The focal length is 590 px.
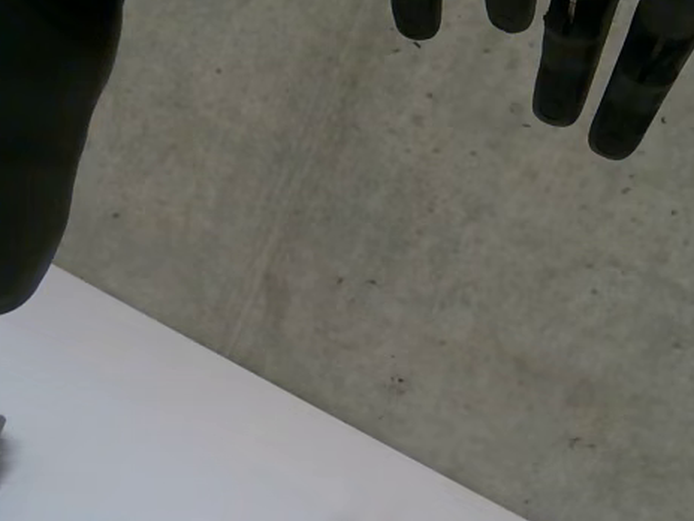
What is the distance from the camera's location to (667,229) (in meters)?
0.57

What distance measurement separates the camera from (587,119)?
593 mm

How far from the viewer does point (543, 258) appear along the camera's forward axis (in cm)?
61.3

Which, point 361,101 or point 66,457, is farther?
point 361,101

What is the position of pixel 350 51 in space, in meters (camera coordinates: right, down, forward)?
(0.005, -0.230, 0.663)

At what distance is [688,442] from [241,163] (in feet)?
1.91

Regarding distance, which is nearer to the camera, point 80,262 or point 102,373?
point 102,373

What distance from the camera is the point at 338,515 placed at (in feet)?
1.68

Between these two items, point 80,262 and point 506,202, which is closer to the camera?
point 506,202

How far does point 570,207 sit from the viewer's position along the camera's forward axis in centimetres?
60.2

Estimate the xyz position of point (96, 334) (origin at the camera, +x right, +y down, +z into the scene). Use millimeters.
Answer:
(-277, 82, 663)

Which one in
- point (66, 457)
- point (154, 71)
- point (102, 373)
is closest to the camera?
point (66, 457)

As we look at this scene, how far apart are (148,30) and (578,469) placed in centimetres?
71.4

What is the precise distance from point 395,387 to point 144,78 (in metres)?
0.48

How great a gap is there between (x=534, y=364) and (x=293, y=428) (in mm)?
269

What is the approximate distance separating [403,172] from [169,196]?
0.30m

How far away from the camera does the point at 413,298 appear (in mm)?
660

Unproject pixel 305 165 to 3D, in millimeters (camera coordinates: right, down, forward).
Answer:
(-46, -109, 689)

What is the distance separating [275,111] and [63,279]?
352 millimetres

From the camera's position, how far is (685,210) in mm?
568

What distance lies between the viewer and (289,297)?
2.320ft

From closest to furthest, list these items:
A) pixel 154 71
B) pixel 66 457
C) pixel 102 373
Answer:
1. pixel 66 457
2. pixel 102 373
3. pixel 154 71

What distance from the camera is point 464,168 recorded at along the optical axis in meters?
0.63
